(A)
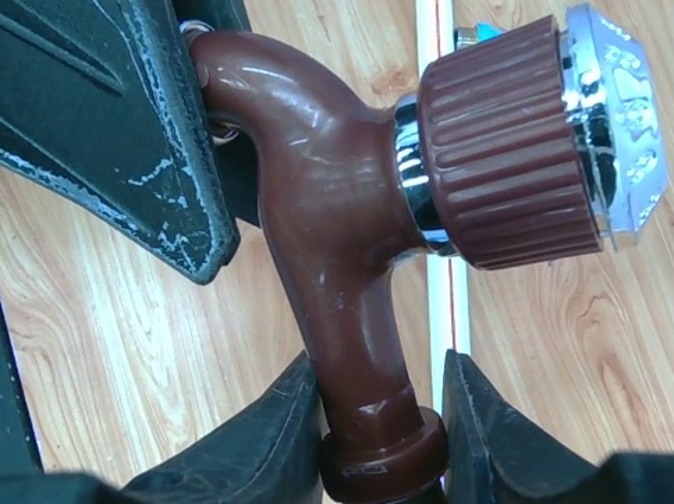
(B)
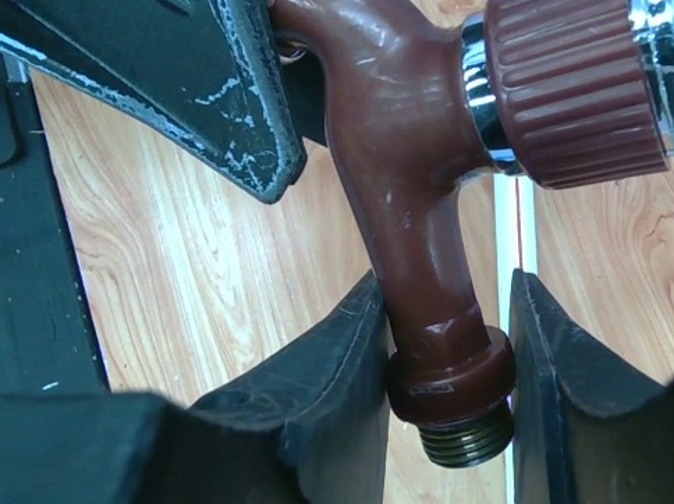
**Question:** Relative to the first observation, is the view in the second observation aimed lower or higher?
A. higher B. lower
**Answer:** B. lower

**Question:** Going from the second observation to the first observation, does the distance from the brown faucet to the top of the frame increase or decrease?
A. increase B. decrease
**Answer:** A. increase

